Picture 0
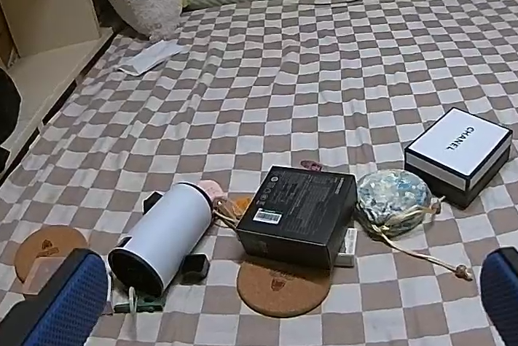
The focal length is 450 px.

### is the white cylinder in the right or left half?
left

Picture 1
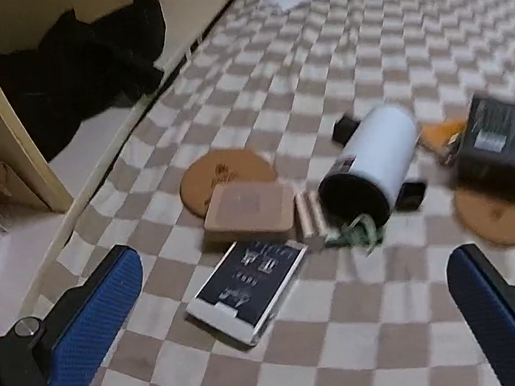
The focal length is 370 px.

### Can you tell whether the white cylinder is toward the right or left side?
right

